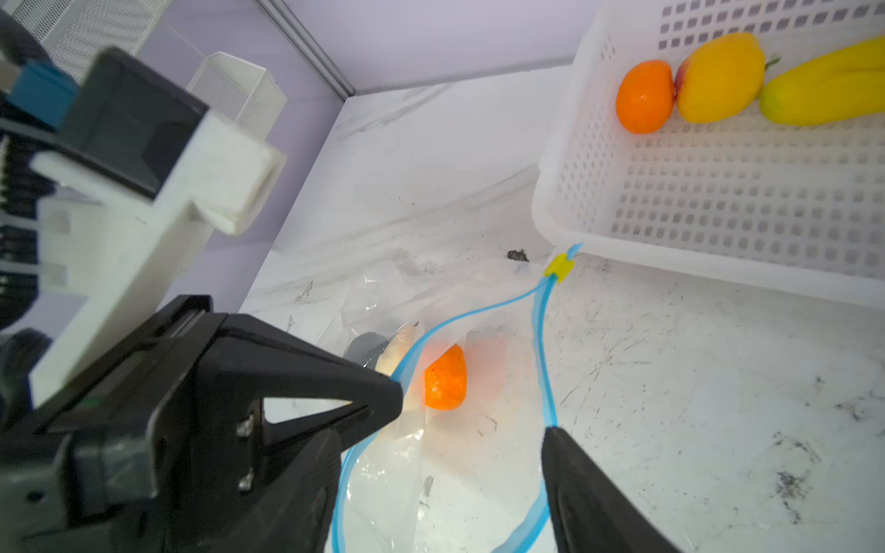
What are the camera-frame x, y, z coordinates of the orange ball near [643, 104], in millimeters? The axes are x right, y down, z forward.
(196, -143, 294)
